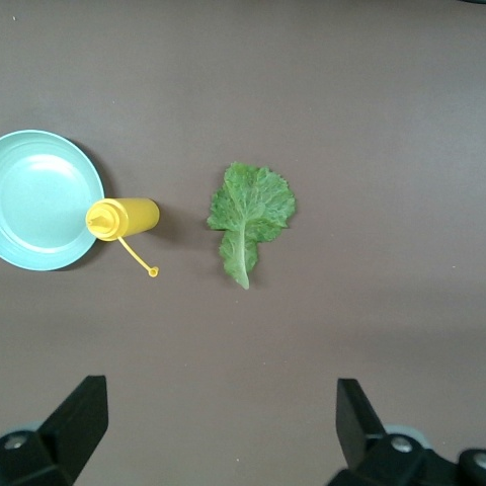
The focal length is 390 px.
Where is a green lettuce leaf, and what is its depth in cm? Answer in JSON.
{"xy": [252, 207], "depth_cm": 54.7}
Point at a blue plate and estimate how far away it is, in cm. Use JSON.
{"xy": [33, 186], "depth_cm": 56.6}
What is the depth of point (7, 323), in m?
0.60
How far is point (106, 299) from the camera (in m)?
0.59
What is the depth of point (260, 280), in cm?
58.3
